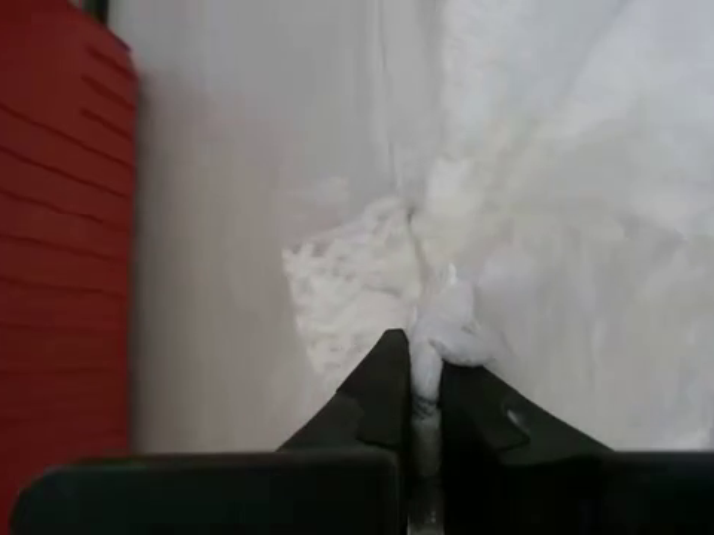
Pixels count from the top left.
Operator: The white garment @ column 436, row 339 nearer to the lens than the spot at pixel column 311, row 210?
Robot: yes
